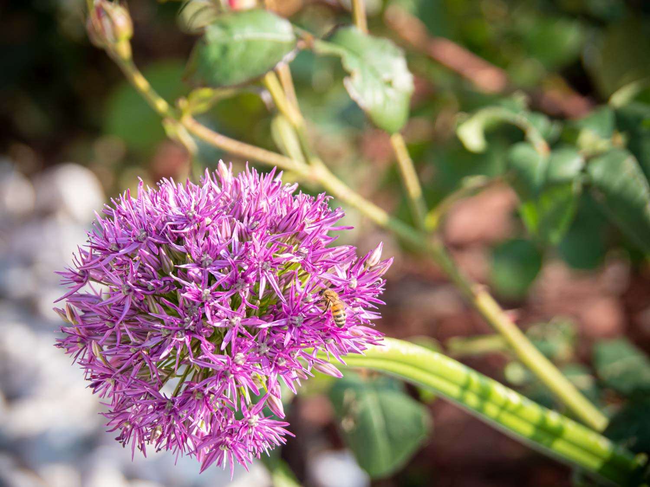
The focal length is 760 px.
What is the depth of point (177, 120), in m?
0.27
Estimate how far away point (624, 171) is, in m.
0.27
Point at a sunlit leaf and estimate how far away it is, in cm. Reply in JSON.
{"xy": [241, 48], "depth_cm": 24.9}
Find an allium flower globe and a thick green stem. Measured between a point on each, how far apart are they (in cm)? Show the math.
Allium flower globe: at (213, 310), depth ≈ 21.0 cm
Thick green stem: at (381, 220), depth ≈ 28.5 cm
Difference across the image ≈ 5.8 cm
Depth difference = 28.5 - 21.0 = 7.5 cm
Distance = sqrt(difference across the image^2 + depth difference^2) = sqrt(5.8^2 + 7.5^2) = 9.5 cm
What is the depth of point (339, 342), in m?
0.21
